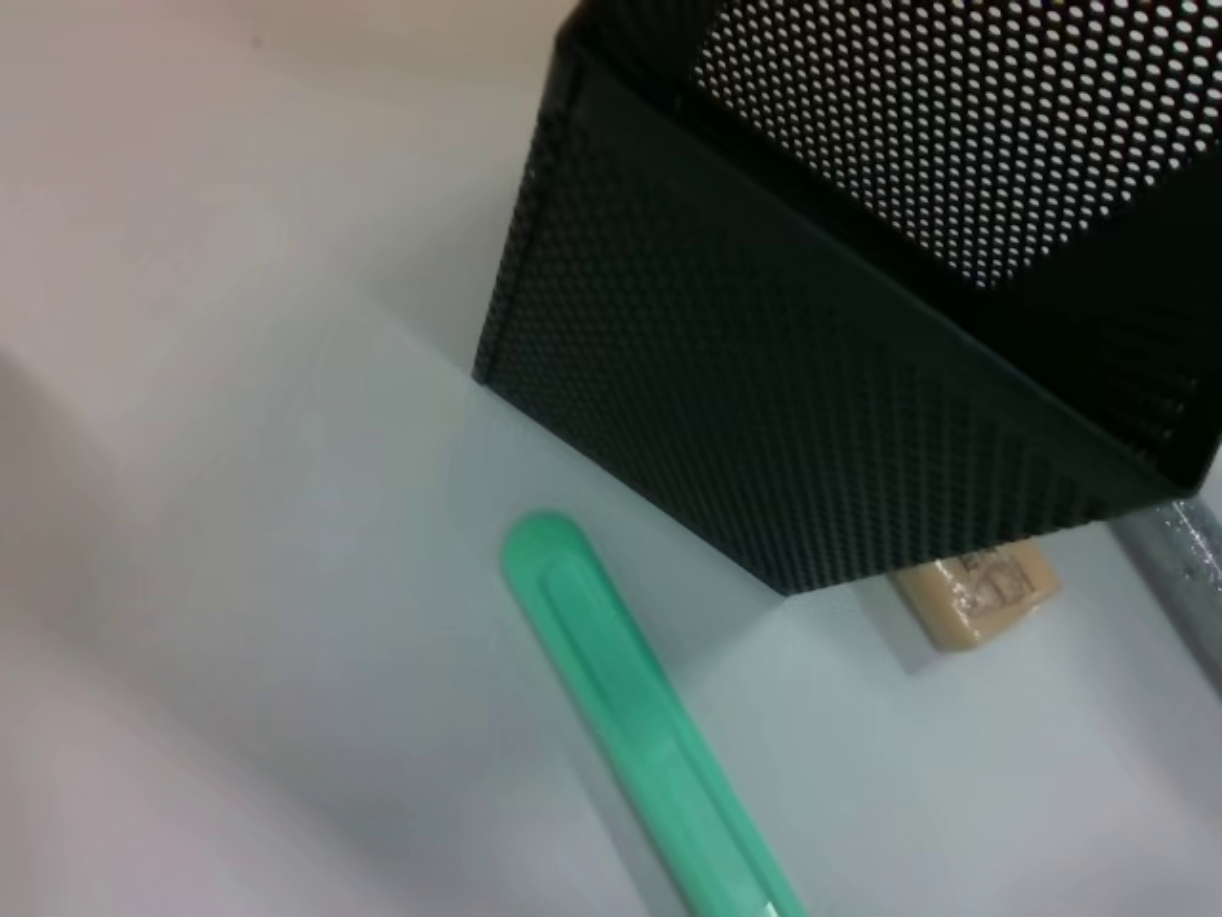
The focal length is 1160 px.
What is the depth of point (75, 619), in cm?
19.5
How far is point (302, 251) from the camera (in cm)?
21.6
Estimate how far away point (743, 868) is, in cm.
19.9
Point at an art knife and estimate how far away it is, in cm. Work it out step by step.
Location: (640, 726)
Edges: (601, 754), (682, 706)
Apparent span = √((682 − 601)² + (754 − 706)²) = 94 px
Real span ≈ 1.6 cm
Distance from the camera = focal length × real span / apparent span = 1160 × 1.6 / 94 = 19.7 cm
